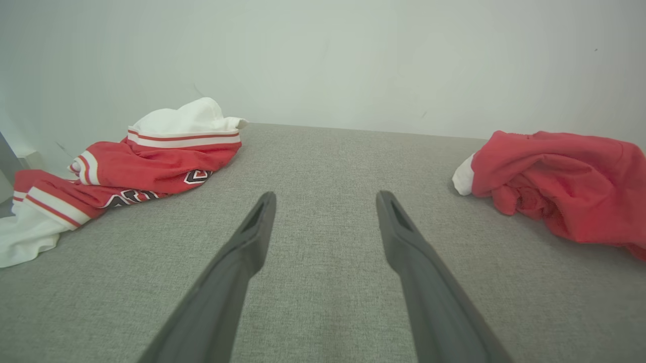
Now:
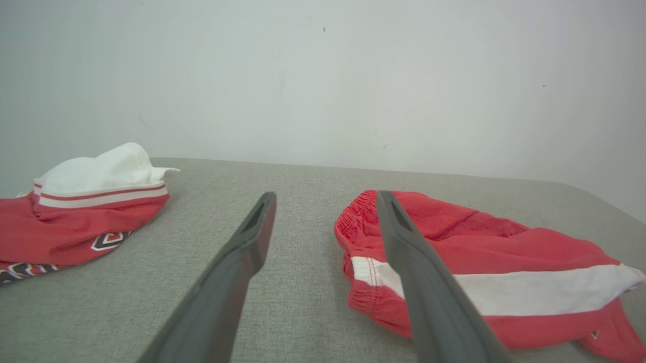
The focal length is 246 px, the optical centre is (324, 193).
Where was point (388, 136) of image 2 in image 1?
[430, 103]
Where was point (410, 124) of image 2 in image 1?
[453, 90]
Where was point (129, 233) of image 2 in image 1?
[211, 172]
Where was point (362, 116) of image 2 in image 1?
[404, 82]
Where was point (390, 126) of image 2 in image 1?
[432, 92]
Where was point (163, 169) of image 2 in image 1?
[237, 119]
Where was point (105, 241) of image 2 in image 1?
[194, 176]
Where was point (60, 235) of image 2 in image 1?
[161, 168]
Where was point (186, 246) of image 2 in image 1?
[260, 184]
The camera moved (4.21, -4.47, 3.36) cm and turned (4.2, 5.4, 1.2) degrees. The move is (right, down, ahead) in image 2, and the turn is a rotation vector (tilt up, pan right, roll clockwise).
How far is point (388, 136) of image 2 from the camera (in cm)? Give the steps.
Same point in image 1: (430, 103)
Lens distortion: small
With the camera's turn undone = (430, 103) rotated by (-4.2, -5.4, -1.2) degrees = (400, 124)
Shift in x = 400 − 388 = 12 px
Pixels from centre = 400 − 324 = 76 px
Depth = (focal length × move right − pixels from centre × move ahead) / shift = (246 × 4.21 − 76 × 3.36) / 12 = (1035.66 − 255.36) / 12 = 780.3 / 12 = 65.0 cm
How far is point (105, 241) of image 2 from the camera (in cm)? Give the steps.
Same point in image 1: (194, 176)
Lens distortion: too large to triangulate
Depth ≈ 24.0 cm
